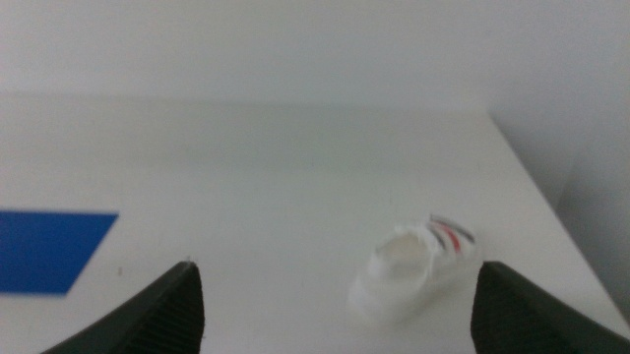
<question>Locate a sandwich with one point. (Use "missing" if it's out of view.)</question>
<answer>missing</answer>
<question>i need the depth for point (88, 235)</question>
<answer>Around 0.374m.</answer>
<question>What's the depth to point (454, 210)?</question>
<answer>It's 0.420m away.</answer>
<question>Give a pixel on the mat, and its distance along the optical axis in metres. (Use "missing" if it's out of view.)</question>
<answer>(49, 250), 0.357m</answer>
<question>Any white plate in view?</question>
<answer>no</answer>
